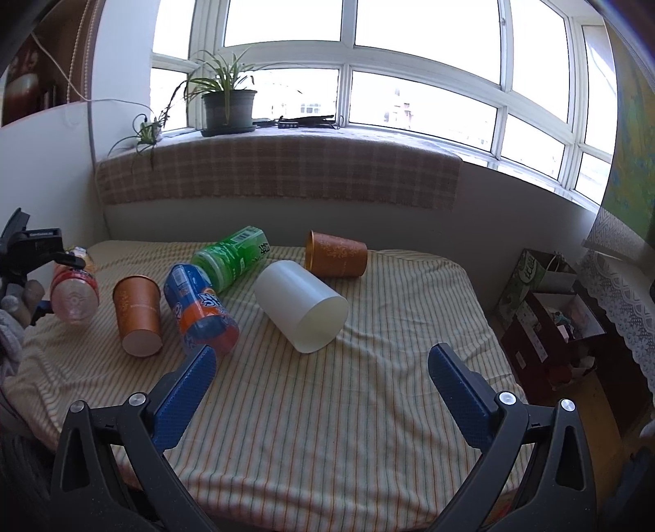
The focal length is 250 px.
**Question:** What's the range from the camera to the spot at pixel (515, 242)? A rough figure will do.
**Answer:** Estimated at 542 mm.

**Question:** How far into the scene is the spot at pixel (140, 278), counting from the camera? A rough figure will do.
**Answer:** The spot at pixel (140, 278) sits about 254 mm away.

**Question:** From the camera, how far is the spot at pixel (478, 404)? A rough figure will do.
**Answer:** Estimated at 62 mm.

